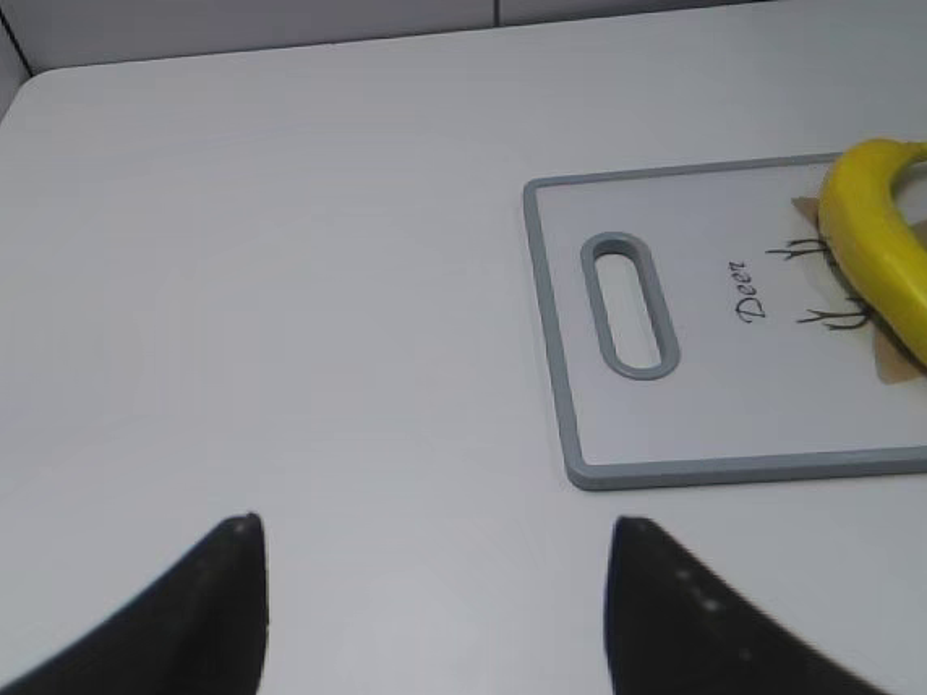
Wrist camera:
> In 3D, how far are the fingertips from the cutting board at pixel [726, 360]?
a. 71 mm
b. 33 mm
c. 153 mm
d. 331 mm
d
> Going 200 mm along the direction the fingers point: short of the banana still?
a. Yes
b. No
a
> Does the end effector have to travel left to line up with the banana?
a. No
b. Yes
a
